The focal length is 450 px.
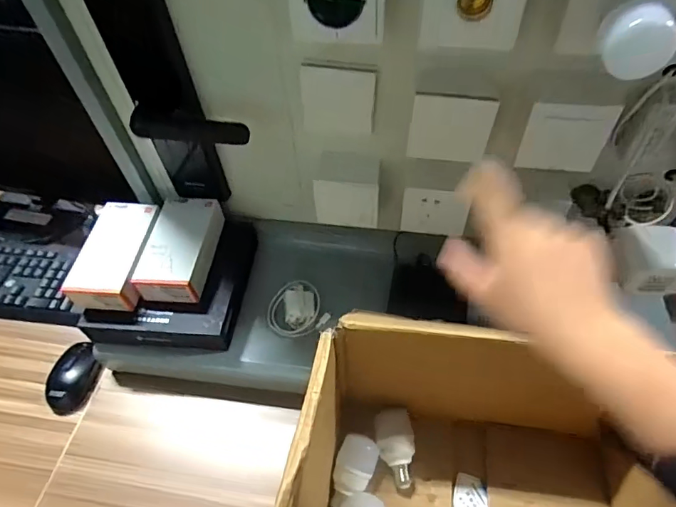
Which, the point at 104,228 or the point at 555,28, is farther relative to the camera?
the point at 104,228

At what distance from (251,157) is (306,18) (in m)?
0.317

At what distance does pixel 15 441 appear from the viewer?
3.948 feet

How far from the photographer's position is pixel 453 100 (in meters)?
0.470

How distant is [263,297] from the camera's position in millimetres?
789

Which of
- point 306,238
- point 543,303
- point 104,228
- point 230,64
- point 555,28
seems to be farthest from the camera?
point 306,238

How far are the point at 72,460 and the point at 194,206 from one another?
398mm

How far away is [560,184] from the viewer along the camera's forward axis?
0.561 metres

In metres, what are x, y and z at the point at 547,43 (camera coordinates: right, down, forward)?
(0.216, -0.217, 0.455)

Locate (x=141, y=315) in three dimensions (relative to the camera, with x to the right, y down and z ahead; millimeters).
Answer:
(-274, 87, 642)

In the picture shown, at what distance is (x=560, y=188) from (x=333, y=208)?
0.984 ft

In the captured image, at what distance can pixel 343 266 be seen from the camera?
80.4 centimetres

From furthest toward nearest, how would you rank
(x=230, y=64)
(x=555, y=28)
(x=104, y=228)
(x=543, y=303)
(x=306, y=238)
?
1. (x=306, y=238)
2. (x=104, y=228)
3. (x=230, y=64)
4. (x=555, y=28)
5. (x=543, y=303)

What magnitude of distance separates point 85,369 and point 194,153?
372 millimetres

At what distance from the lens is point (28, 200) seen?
0.954 meters

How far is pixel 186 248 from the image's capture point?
2.129 feet

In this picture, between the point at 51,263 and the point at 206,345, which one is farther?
the point at 51,263

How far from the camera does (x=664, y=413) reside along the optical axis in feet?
0.792

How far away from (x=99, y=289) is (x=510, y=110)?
56.0cm

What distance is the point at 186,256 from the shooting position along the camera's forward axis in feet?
2.104

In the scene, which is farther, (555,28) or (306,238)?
(306,238)

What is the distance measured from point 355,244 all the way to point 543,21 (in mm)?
451

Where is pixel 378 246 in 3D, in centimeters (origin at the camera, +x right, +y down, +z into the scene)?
(7.3, -1.2, 79.5)
